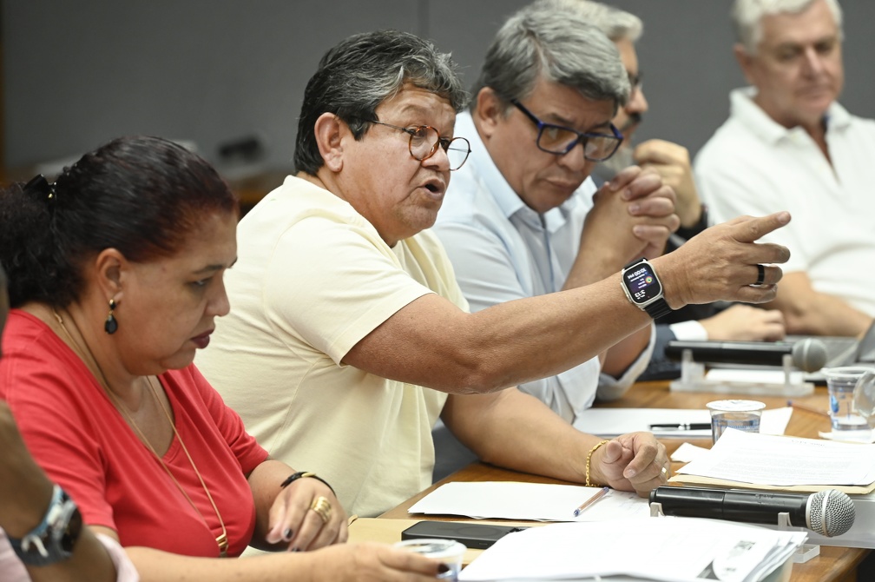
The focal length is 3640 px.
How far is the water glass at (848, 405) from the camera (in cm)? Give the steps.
Edges: (851, 366), (850, 431)
Actual span across the view ≈ 8.6 cm
Span in the image = sqrt((851 - 850)^2 + (431 - 366)^2) = 65 px
Depth = focal length * actual span / span in the image = 3640 * 8.6 / 65 = 481.6 cm
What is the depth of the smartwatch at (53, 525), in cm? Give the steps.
Edges: (77, 505), (24, 564)
Actual span across the view ≈ 6.8 cm
Span in the image = sqrt((77 - 24)^2 + (564 - 505)^2) = 79 px
Depth = focal length * actual span / span in the image = 3640 * 6.8 / 79 = 313.3 cm
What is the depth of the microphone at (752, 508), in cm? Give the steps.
Edges: (650, 504), (854, 508)
Actual span across the view ≈ 22.5 cm
Span in the image = sqrt((854 - 650)^2 + (508 - 504)^2) = 204 px
Depth = focal length * actual span / span in the image = 3640 * 22.5 / 204 = 401.5 cm
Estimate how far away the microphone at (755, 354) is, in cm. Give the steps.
Edges: (665, 355), (827, 355)
Actual span across the view ≈ 22.8 cm
Span in the image = 827 - 665 = 162 px
Depth = focal length * actual span / span in the image = 3640 * 22.8 / 162 = 512.3 cm
